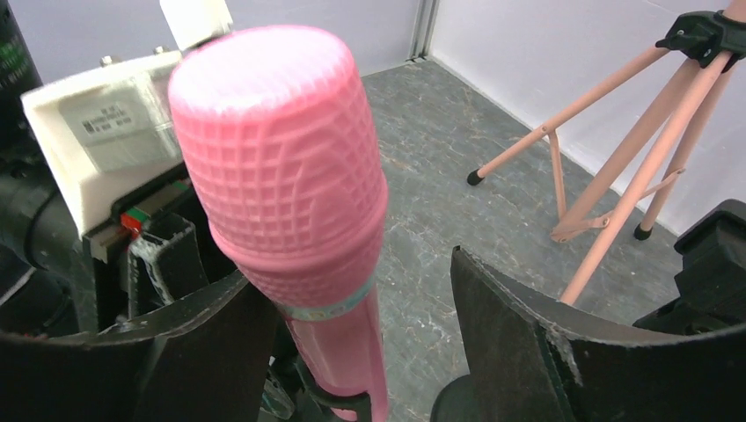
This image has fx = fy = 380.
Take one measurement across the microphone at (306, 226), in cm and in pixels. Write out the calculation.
Real span ≈ 3.6 cm
Edge pixels: (224, 252), (386, 203)
Span in pixels = sqrt((386 - 224)^2 + (252 - 203)^2) = 169 px
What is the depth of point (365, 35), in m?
0.770
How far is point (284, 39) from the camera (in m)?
0.073
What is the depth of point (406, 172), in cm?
58.3
